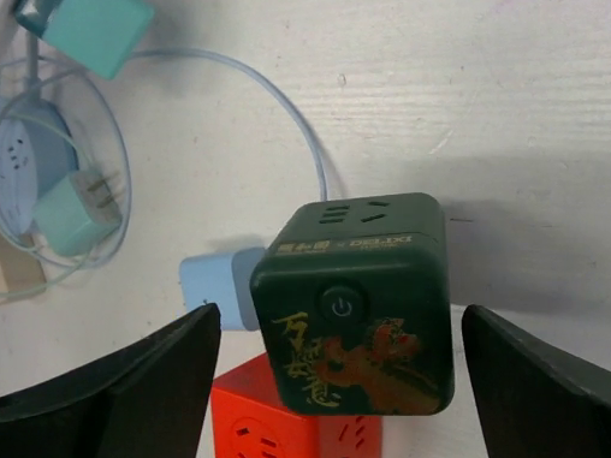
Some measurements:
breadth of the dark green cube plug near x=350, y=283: 5.3 centimeters
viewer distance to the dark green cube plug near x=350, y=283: 12.6 centimeters
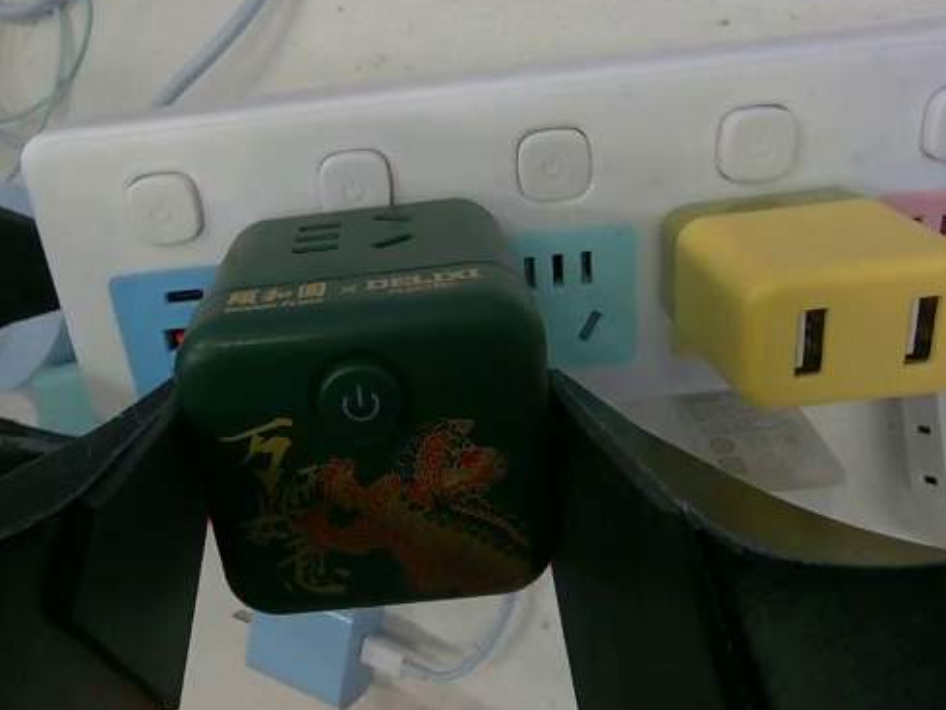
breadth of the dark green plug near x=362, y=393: 5.4 centimeters
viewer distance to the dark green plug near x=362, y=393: 11.2 centimeters
